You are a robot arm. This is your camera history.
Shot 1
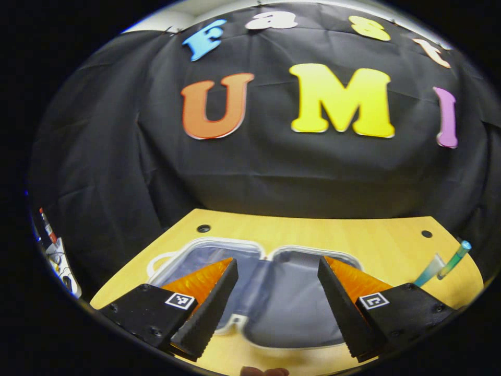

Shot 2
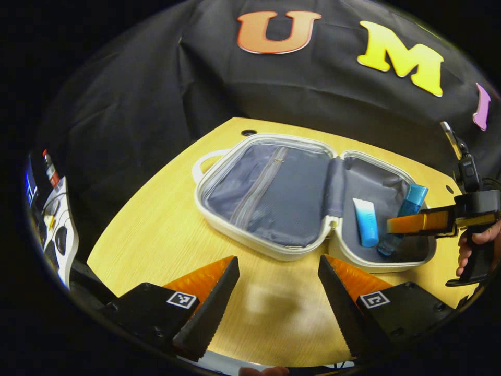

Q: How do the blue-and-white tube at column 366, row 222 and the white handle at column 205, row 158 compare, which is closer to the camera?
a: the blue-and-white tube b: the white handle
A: a: the blue-and-white tube
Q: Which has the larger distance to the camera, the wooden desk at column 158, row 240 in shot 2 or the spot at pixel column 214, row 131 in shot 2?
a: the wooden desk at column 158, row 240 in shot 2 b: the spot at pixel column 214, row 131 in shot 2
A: b: the spot at pixel column 214, row 131 in shot 2
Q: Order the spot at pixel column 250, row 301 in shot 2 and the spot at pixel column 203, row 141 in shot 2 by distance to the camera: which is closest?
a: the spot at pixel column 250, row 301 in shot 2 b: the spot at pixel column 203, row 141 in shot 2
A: a: the spot at pixel column 250, row 301 in shot 2
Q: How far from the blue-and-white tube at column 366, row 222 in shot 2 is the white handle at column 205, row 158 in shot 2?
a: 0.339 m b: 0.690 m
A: a: 0.339 m
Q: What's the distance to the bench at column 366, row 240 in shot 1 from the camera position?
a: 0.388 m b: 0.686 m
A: a: 0.388 m
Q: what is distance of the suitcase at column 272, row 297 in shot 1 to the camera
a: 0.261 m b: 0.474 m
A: a: 0.261 m
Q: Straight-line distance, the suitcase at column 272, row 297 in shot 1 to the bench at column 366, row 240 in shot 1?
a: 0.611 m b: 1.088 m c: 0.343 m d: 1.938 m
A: c: 0.343 m
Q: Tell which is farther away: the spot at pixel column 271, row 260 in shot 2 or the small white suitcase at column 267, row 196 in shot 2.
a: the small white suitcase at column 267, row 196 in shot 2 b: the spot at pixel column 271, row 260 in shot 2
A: a: the small white suitcase at column 267, row 196 in shot 2
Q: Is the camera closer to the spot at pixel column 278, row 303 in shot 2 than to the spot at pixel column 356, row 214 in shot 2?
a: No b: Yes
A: b: Yes
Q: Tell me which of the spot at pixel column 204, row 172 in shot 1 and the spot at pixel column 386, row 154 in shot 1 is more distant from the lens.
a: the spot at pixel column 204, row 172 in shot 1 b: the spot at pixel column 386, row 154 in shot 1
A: a: the spot at pixel column 204, row 172 in shot 1
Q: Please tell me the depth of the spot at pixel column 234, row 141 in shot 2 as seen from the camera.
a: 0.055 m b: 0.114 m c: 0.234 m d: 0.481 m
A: d: 0.481 m
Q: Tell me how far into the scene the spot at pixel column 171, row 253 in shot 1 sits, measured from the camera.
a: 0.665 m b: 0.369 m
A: b: 0.369 m
